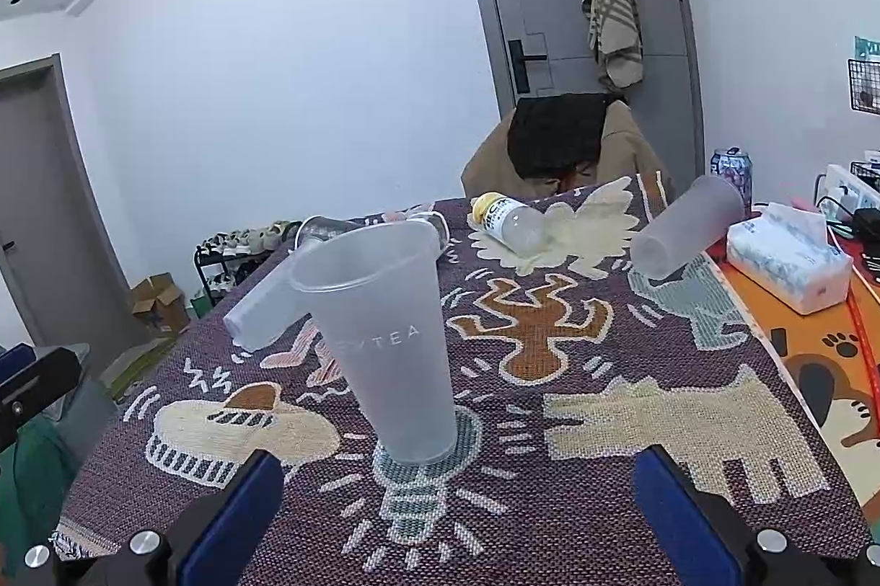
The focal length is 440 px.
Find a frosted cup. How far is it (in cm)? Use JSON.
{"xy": [369, 285], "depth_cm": 21.2}
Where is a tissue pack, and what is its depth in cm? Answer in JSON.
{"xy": [782, 249], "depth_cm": 36.5}
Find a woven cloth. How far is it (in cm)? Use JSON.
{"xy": [501, 574], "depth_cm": 21.4}
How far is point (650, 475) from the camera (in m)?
0.101
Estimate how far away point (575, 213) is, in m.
0.638
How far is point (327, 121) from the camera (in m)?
1.836
